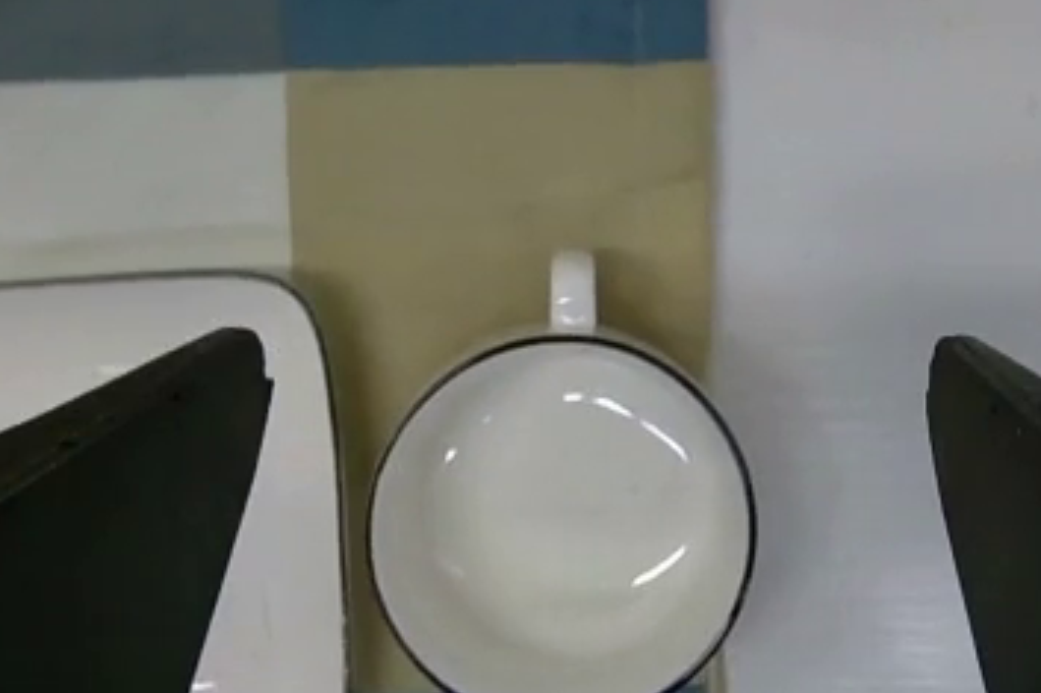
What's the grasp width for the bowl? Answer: approx. 0.106 m
